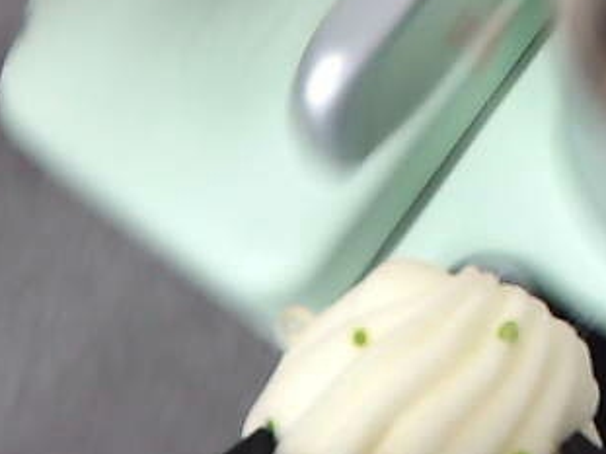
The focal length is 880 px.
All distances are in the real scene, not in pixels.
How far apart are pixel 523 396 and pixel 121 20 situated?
282 mm

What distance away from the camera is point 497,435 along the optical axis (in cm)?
10.4

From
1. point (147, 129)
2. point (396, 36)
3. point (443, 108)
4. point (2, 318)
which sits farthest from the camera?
point (2, 318)

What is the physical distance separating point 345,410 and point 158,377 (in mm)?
291

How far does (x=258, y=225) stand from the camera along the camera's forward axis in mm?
304

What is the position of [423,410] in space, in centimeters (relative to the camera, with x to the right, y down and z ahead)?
(1.5, 2.3, 10.8)

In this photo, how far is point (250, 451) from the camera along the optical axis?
0.371ft

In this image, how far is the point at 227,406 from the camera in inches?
14.85

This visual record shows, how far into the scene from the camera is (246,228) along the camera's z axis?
30.5 centimetres

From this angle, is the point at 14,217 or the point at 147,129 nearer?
the point at 147,129

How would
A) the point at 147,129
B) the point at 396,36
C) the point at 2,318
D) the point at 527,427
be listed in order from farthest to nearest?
the point at 2,318, the point at 147,129, the point at 396,36, the point at 527,427

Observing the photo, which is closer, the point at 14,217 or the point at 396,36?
the point at 396,36

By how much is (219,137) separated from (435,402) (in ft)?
0.731

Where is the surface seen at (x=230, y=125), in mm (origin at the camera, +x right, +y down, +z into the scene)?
(-25, -36, 319)

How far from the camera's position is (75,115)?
34.1 cm

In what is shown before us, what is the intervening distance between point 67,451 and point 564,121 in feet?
0.819

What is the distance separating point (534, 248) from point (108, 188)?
0.512 ft

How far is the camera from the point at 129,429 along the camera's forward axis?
386mm

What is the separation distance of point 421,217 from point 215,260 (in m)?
0.076

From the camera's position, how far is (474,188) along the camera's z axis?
31.9 centimetres

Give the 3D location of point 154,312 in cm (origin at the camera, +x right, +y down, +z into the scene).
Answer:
(-6.5, 3.8, 40.2)

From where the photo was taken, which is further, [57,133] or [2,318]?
[2,318]

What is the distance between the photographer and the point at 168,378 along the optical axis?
389mm
